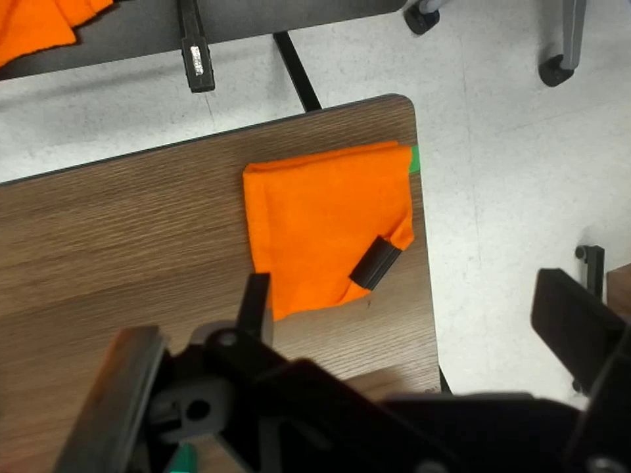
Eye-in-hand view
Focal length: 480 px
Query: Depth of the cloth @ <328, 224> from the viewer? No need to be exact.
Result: 44 centimeters
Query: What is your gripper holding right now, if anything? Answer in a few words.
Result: Nothing visible
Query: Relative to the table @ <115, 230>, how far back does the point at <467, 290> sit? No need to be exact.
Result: 100 centimeters
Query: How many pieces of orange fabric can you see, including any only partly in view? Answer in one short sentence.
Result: There are two pieces of orange fabric in view.
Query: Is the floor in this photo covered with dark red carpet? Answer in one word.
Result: No
